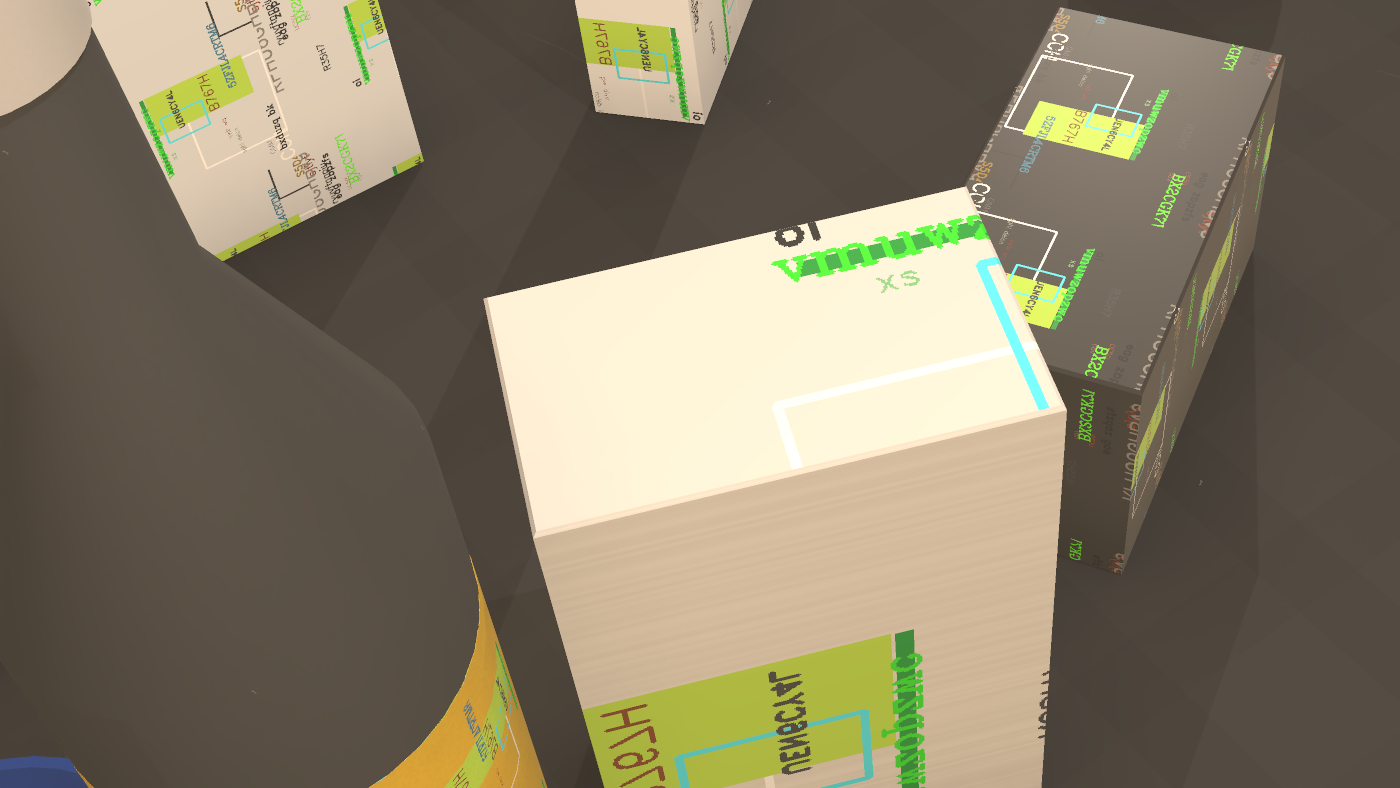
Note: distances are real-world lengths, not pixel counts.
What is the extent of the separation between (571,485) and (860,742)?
10.9 centimetres

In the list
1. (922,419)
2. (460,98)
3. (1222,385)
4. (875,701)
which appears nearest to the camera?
(922,419)

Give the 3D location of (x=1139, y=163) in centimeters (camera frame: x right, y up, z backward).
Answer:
(11.2, 5.8, -50.2)

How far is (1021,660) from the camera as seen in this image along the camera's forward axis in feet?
1.347

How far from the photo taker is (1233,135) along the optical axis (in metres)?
0.505

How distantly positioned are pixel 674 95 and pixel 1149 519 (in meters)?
0.209

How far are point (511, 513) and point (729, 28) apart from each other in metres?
0.194

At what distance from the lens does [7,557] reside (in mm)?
291

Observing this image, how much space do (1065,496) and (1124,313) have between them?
53 millimetres

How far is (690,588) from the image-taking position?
1.197ft

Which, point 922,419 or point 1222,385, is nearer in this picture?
point 922,419

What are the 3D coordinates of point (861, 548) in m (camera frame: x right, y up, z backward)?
(0.030, -0.029, -0.367)

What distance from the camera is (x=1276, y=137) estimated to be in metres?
0.608

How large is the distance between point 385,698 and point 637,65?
0.346 metres

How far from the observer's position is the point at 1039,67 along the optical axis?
52.8cm

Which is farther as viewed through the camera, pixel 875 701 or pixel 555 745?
pixel 555 745

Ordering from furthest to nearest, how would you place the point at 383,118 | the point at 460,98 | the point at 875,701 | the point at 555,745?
the point at 460,98 > the point at 383,118 > the point at 555,745 > the point at 875,701

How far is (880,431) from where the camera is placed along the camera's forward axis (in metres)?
0.349

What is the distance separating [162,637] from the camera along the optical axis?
28.7 centimetres

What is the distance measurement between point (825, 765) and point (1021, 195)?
159 millimetres

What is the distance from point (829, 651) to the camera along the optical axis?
1.285 feet

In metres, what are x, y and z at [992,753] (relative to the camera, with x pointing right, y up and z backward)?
(0.065, -0.080, -0.438)

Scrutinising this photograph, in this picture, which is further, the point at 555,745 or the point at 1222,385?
the point at 1222,385
